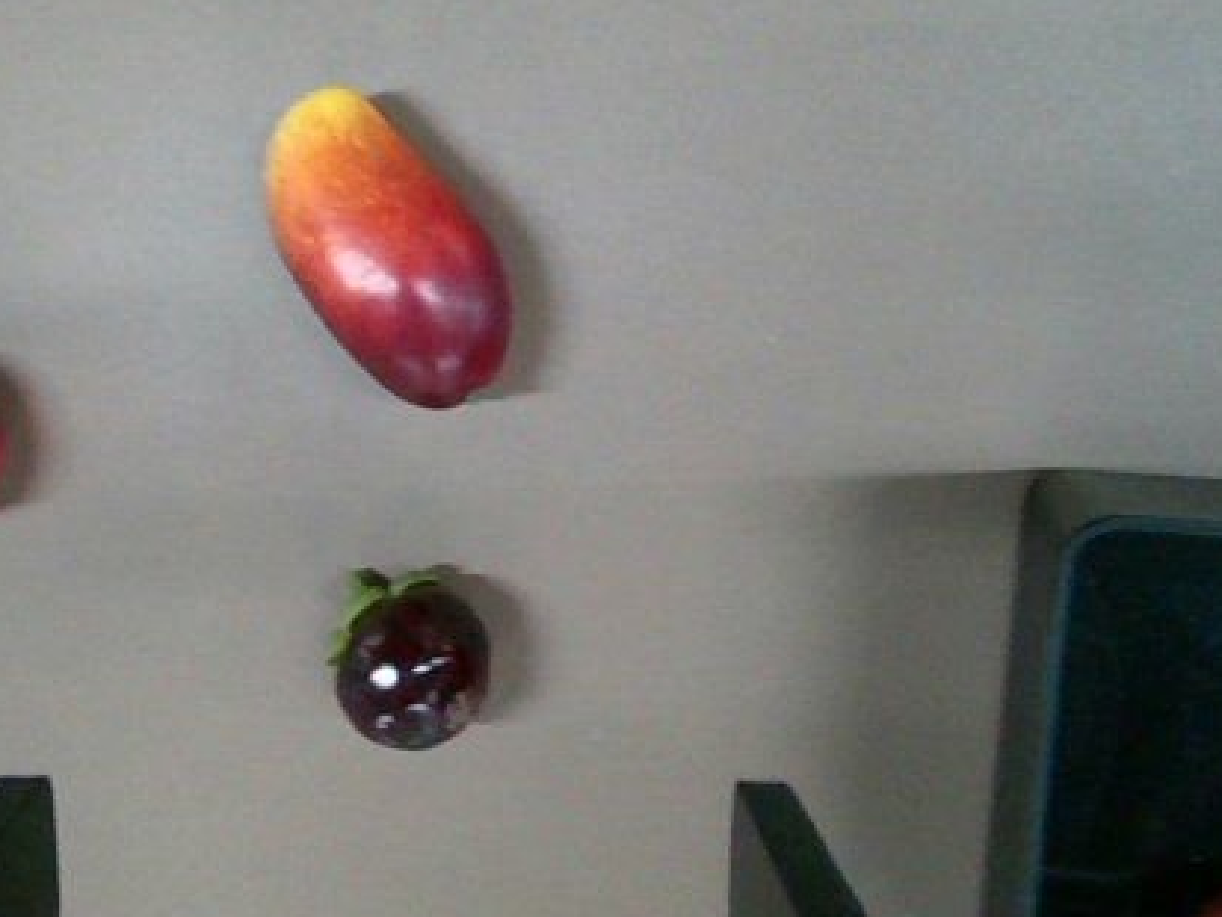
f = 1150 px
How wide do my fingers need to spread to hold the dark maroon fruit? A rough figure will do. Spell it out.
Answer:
Six centimetres.
